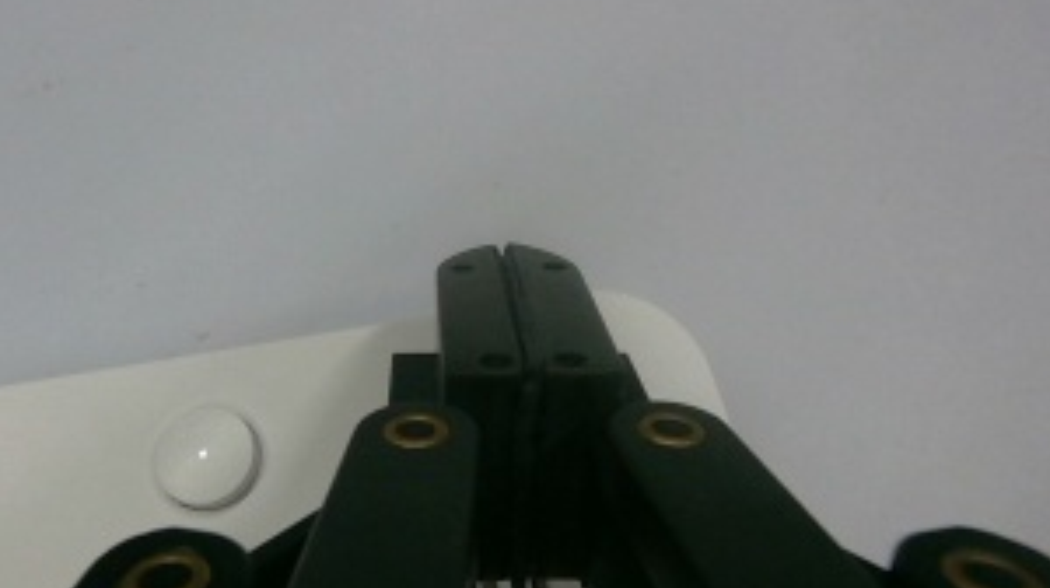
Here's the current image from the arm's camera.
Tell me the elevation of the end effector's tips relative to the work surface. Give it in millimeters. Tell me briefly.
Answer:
The tips are 39 mm up.
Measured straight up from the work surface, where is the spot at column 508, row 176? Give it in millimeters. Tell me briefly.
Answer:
Its height is 0 mm.
